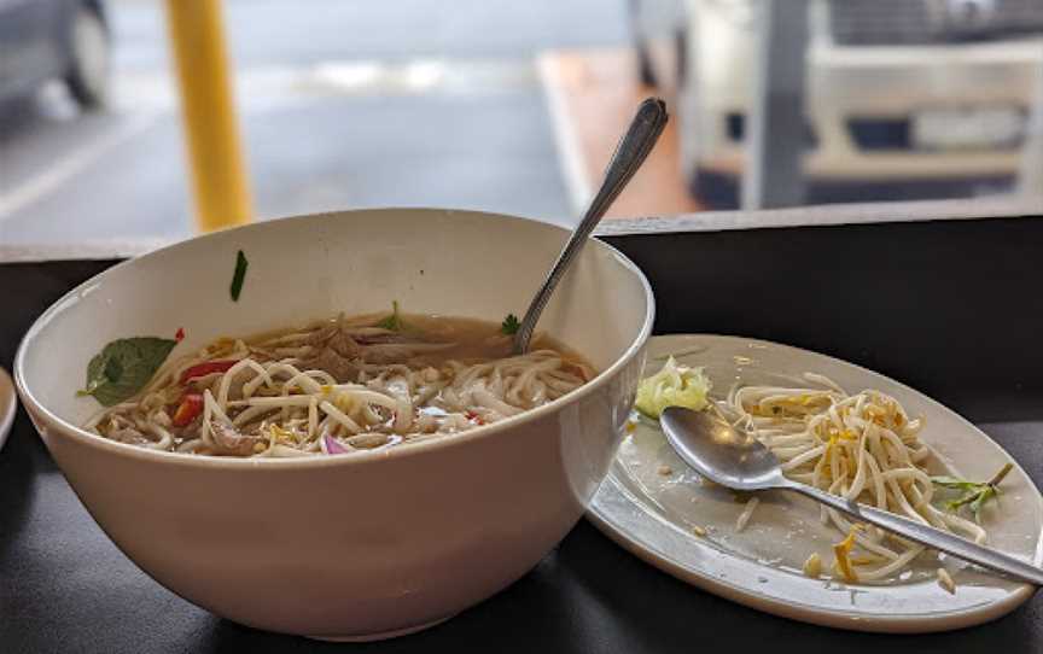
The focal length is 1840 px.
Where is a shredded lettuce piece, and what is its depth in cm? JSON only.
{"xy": [673, 390], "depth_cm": 66.9}
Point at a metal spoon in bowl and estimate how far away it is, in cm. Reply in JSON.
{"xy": [600, 204], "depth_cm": 63.7}
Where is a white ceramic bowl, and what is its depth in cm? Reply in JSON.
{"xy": [367, 498], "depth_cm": 51.8}
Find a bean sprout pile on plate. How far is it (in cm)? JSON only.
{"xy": [837, 459], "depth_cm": 62.8}
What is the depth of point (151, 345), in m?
0.658
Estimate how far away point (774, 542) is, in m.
0.602
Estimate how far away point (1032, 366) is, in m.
0.731
